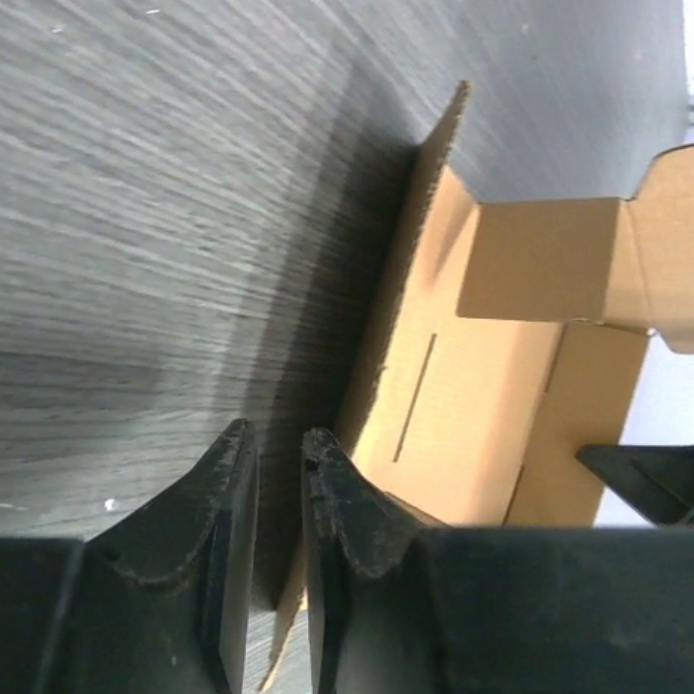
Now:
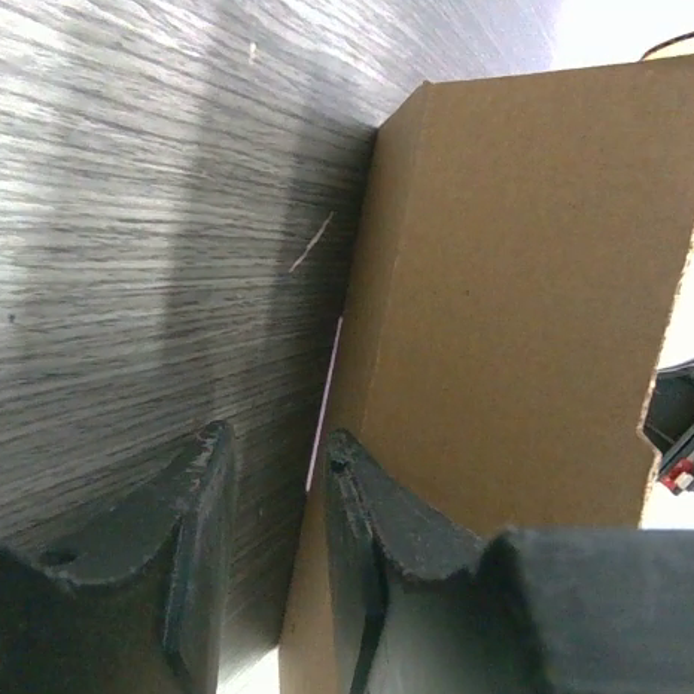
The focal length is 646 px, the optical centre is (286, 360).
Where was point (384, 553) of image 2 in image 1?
on the gripper
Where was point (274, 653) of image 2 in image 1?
hidden
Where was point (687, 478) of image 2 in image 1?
out of view
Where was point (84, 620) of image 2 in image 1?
on the gripper
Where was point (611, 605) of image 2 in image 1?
on the gripper
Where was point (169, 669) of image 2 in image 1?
on the gripper
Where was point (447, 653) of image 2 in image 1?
on the gripper
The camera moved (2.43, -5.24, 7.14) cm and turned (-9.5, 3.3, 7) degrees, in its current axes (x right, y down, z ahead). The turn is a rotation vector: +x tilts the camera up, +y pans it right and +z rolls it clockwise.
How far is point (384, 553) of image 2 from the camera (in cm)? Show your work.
In image 1: it moves with the camera, so can't triangulate
Depth ~ 7.4 cm
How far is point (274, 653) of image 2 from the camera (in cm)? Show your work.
In image 1: hidden, so can't triangulate
Depth ~ 22.1 cm
